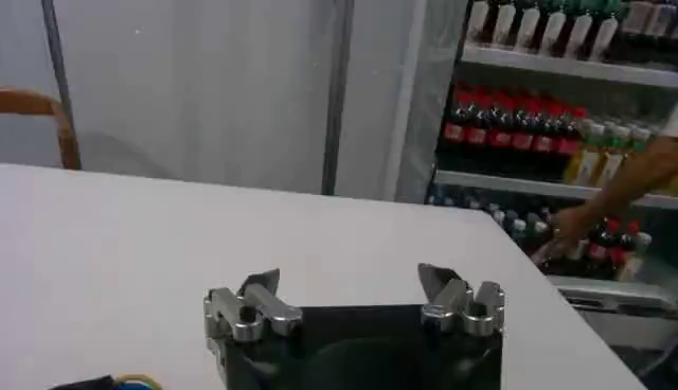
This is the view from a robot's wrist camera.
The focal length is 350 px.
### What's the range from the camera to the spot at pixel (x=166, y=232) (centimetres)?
48.3 centimetres.

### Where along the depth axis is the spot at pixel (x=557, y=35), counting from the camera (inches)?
37.8 inches.

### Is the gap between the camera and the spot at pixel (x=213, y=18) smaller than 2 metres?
Yep.

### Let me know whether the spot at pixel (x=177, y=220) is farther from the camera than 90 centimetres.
Nope.

